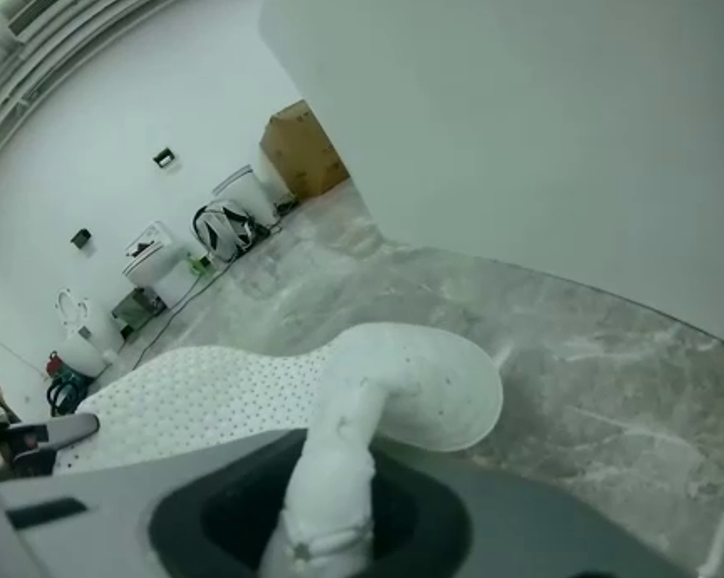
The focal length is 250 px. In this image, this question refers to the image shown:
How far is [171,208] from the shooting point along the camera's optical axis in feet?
6.34

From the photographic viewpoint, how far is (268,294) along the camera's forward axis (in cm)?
73.7

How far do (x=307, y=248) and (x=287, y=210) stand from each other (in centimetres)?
127.3

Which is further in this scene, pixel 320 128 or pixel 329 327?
pixel 320 128

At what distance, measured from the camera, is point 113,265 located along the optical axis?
1.76 metres

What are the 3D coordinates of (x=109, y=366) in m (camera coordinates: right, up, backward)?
(-2.014, -0.603, -1.390)

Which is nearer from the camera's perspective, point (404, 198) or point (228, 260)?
point (404, 198)

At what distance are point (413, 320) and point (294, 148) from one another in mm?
1713

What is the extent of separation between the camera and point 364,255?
62.1cm

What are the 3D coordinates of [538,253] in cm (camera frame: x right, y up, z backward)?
(23.4, 4.8, -31.1)

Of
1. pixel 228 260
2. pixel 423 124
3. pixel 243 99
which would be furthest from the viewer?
pixel 243 99

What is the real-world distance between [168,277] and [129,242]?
2.873 feet

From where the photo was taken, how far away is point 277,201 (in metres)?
2.27

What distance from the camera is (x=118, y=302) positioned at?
6.072 ft

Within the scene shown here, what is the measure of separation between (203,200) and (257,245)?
1147 millimetres

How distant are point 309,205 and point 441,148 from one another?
1496 millimetres

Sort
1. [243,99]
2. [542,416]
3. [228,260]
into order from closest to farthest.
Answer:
[542,416] → [228,260] → [243,99]

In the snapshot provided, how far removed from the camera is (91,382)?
1.34 meters

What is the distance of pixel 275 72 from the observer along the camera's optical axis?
2.00 m

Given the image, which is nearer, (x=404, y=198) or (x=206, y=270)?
(x=404, y=198)

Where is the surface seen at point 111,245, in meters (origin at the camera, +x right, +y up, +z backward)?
(-2.342, 0.471, -1.714)

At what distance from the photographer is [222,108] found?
188.8cm

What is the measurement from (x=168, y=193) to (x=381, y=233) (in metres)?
2.32
